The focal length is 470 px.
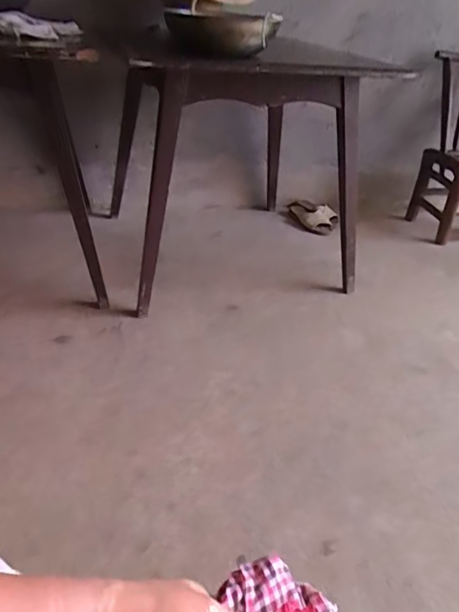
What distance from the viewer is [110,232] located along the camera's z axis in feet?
5.592

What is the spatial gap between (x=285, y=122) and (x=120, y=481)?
1.441 meters

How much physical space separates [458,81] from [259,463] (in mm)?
1752

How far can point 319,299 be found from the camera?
1.465m

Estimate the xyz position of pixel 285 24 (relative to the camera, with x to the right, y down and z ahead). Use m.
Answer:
(0.196, -0.992, 1.670)

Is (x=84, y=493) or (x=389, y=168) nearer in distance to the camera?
(x=84, y=493)

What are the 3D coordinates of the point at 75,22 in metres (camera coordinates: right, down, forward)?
(-0.390, -0.718, 1.199)

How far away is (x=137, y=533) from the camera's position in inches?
31.84

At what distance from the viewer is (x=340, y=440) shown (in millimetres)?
969

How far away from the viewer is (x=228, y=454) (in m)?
0.940

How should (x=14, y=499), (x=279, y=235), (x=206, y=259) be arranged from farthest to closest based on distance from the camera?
(x=279, y=235)
(x=206, y=259)
(x=14, y=499)

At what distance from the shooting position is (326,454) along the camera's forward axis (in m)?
0.936

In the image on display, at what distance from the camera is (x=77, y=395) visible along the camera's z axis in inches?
40.11

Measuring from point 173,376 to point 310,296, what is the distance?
0.563 meters

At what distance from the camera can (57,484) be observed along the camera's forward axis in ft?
2.839

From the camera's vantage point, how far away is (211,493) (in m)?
0.867

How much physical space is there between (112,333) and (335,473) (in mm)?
660

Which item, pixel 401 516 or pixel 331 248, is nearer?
pixel 401 516

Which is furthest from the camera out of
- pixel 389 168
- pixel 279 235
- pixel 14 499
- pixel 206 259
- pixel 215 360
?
pixel 389 168

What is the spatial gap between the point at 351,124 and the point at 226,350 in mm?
720

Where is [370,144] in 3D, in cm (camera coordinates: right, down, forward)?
(57.6, -66.1, 193.8)

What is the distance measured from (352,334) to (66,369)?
2.476 ft
